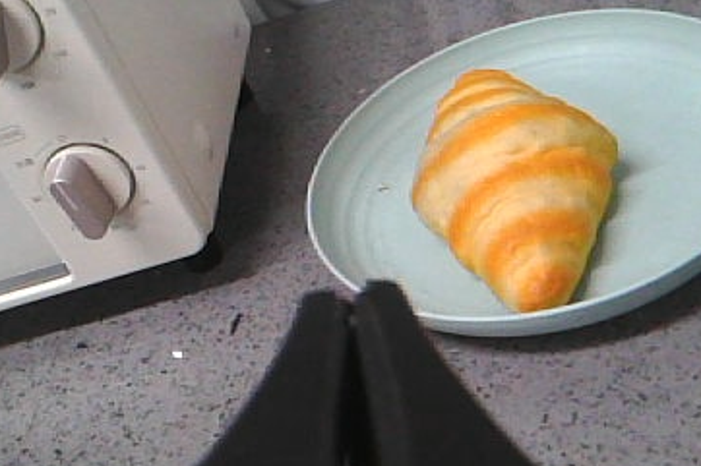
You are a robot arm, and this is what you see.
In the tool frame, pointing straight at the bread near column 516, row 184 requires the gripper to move down.
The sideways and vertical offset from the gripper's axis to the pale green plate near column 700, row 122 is 15 centimeters right and 8 centimeters down.
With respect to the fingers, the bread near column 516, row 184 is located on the right.
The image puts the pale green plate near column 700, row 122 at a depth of 40 centimeters.
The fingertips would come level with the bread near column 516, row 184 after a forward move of 22 centimeters.
